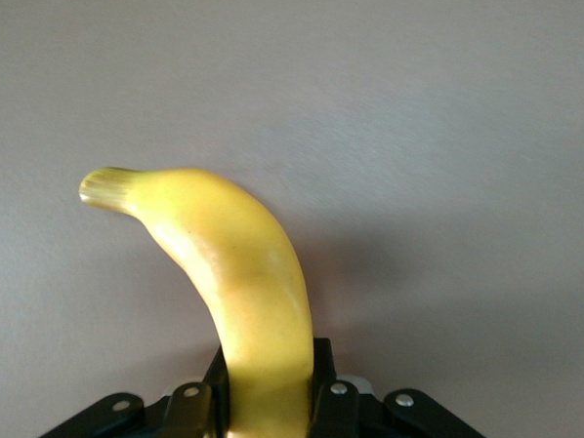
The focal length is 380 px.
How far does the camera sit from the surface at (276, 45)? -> Approximately 0.165 m
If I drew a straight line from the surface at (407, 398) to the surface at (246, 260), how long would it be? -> Approximately 0.064 m
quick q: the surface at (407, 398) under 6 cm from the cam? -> No
